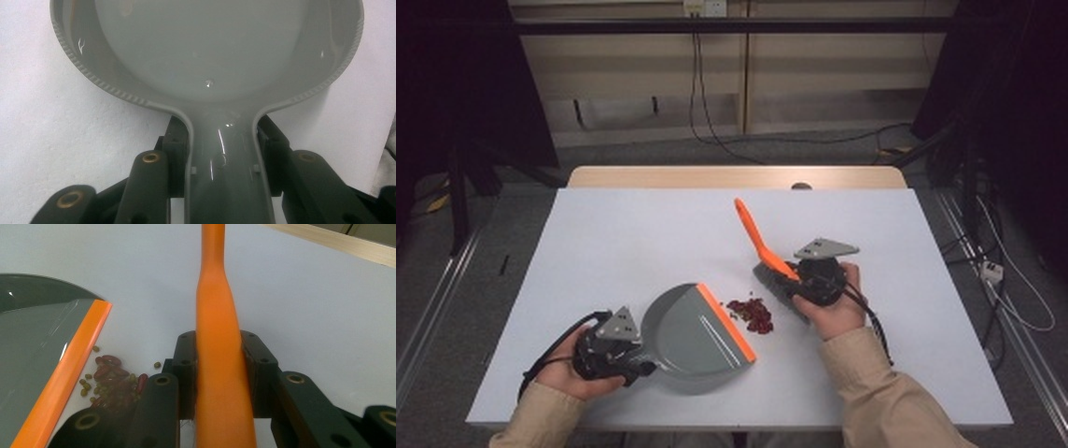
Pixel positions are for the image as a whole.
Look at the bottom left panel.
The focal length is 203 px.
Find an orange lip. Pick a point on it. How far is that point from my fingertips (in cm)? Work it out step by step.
Where the fingertips would meet: pixel (213, 351), depth ≈ 11.2 cm
Orange lip: pixel (64, 373), depth ≈ 15.2 cm
Forward = object depth - fingertip depth = 15.2 - 11.2 = 4.0 cm
Right of the fingertips ≈ -10.9 cm
Down from the fingertips ≈ 2.0 cm
Distance = sqrt(forward^2 + right^2 + down^2) = sqrt(4.0^2 + (-10.9)^2 + 2.0^2) = 11.8 cm
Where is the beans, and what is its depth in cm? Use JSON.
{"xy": [112, 378], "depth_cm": 15.6}
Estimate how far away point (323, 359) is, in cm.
16.7
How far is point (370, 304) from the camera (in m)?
0.206
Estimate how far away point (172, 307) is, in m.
0.204
